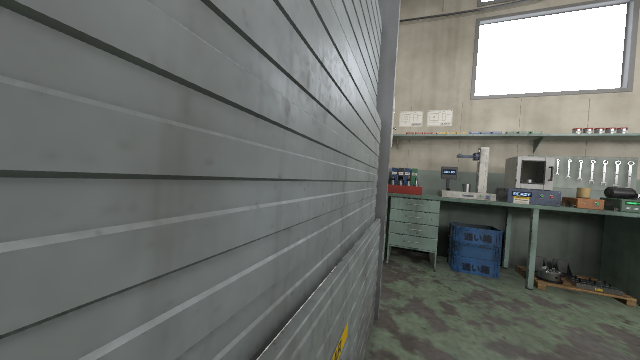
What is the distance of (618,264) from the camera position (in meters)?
2.196

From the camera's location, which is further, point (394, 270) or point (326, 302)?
point (394, 270)

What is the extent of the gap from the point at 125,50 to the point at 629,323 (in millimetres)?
3081

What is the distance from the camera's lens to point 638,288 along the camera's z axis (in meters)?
1.997

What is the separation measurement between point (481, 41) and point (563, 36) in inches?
31.70

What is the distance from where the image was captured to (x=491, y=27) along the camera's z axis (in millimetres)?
2889

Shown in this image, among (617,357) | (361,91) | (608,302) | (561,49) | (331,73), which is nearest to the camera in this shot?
(331,73)

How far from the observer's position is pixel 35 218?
0.126m

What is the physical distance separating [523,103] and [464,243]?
1.806 m

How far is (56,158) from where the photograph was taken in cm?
12.9

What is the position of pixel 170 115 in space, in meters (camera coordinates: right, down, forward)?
(-0.125, -0.054, 0.192)

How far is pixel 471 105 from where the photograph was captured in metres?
2.880

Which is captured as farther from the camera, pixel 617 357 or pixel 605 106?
pixel 605 106

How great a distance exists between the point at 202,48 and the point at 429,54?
11.816 feet

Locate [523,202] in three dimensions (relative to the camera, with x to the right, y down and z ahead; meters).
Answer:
(1.943, 0.215, 2.188)

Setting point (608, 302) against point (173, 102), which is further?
point (608, 302)

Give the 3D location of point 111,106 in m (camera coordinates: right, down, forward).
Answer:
(-0.139, -0.049, 0.153)

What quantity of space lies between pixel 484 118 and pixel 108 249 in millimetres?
3540

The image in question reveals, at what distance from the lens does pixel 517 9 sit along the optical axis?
2.724 meters

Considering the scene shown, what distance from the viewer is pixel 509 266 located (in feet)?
8.940

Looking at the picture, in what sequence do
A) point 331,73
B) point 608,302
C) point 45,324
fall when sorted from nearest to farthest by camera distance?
point 45,324
point 331,73
point 608,302

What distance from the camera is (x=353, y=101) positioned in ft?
2.507

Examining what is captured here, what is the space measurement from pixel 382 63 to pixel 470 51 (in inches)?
85.87
